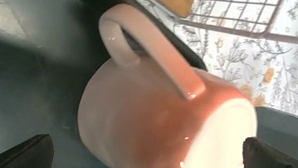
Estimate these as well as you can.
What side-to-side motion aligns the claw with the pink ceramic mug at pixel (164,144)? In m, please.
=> 0.009 m to the right.
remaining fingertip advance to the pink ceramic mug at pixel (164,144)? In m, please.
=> 0.009 m.
